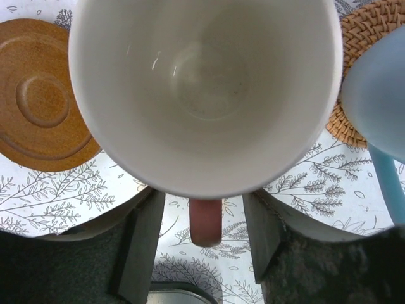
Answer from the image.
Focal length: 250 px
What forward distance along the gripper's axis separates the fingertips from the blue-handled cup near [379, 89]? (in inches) 0.7
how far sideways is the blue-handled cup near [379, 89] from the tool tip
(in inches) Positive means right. 3.3
